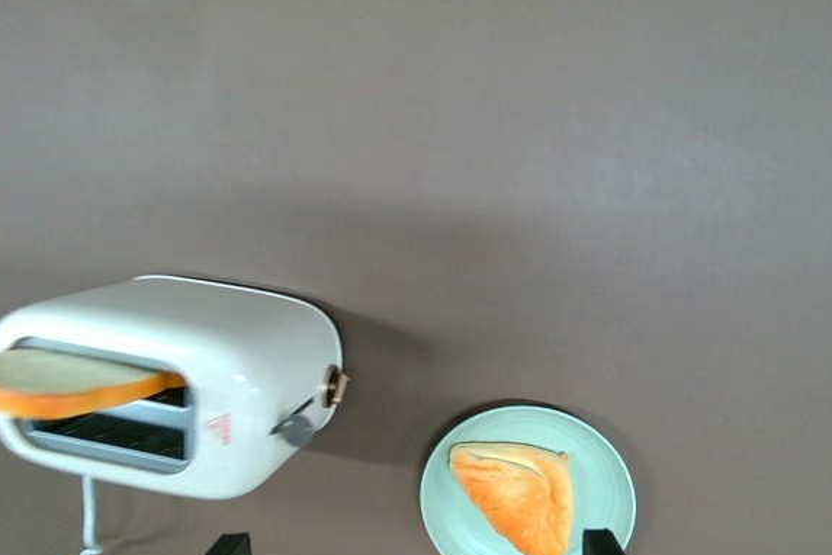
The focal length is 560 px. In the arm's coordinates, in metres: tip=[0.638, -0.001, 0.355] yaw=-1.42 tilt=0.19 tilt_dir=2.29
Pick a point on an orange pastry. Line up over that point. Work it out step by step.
Orange pastry: pixel (517, 493)
Spot straight below the gripper: (512, 301)
Offset right in the image ~ 0.009 m
Offset up in the image ~ -0.163 m
Image right, in the arm's axes = (cos(yaw), sin(yaw)) = (cos(-1.42), sin(-1.42)) = (0.150, -0.989)
Image up, in the arm's axes = (-sin(yaw), cos(yaw)) = (0.989, 0.150)
Move = offset right * image right + offset up * image up = 0.009 * (0.150, -0.989) + (-0.163) * (0.989, 0.150) = (-0.160, -0.033) m
New position = tip + move = (0.638, -0.001) + (-0.160, -0.033) = (0.478, -0.034) m
Distance to move = sqrt((-0.160)**2 + (-0.033)**2) = 0.163 m
Lined up to begin with (within 0.02 m)? 0.163 >= 0.02, so no
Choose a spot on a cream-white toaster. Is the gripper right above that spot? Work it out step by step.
Cream-white toaster: pixel (241, 366)
Spot straight below the gripper: (512, 301)
Offset right in the image ~ -0.175 m
Offset up in the image ~ -0.019 m
Image right, in the arm's axes = (cos(yaw), sin(yaw)) = (cos(-1.42), sin(-1.42)) = (0.150, -0.989)
Image up, in the arm's axes = (-sin(yaw), cos(yaw)) = (0.989, 0.150)
Move = offset right * image right + offset up * image up = -0.175 * (0.150, -0.989) + (-0.019) * (0.989, 0.150) = (-0.045, 0.170) m
New position = tip + move = (0.638, -0.001) + (-0.045, 0.170) = (0.593, 0.169) m
Distance to move = sqrt((-0.045)**2 + 0.170**2) = 0.176 m
Lined up (within 0.02 m)? 0.176 >= 0.02, so no
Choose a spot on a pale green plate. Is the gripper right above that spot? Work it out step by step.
Pale green plate: pixel (455, 531)
Spot straight below the gripper: (512, 301)
Offset right in the image ~ -0.055 m
Offset up in the image ~ -0.229 m
Image right, in the arm's axes = (cos(yaw), sin(yaw)) = (cos(-1.42), sin(-1.42)) = (0.150, -0.989)
Image up, in the arm's axes = (-sin(yaw), cos(yaw)) = (0.989, 0.150)
Move = offset right * image right + offset up * image up = -0.055 * (0.150, -0.989) + (-0.229) * (0.989, 0.150) = (-0.235, 0.020) m
New position = tip + move = (0.638, -0.001) + (-0.235, 0.020) = (0.403, 0.019) m
Distance to move = sqrt((-0.235)**2 + 0.020**2) = 0.236 m
Lined up (within 0.02 m)? 0.236 >= 0.02, so no
